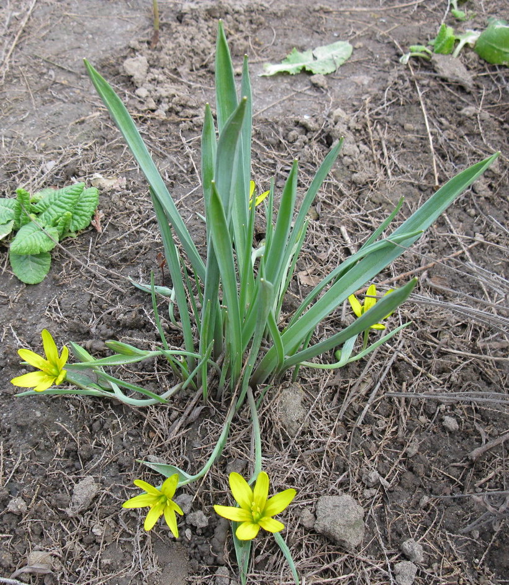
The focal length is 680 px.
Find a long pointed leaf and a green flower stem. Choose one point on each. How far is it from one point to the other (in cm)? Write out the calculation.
Long pointed leaf: pixel (146, 165), depth: about 24.8 cm
Green flower stem: pixel (255, 434), depth: about 26.8 cm
Difference across the image: about 10.9 cm
Depth difference = 26.8 - 24.8 = 2.0 cm
Straight-line distance = sqrt(difference across the image^2 + depth difference^2) = sqrt(10.9^2 + 2.0^2) = 11.1 cm
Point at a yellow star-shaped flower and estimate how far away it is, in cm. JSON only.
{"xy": [254, 506], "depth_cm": 23.9}
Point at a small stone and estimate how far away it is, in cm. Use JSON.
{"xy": [340, 520], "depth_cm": 26.9}
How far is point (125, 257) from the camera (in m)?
0.34
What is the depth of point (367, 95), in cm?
44.1
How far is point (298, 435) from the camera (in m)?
0.29
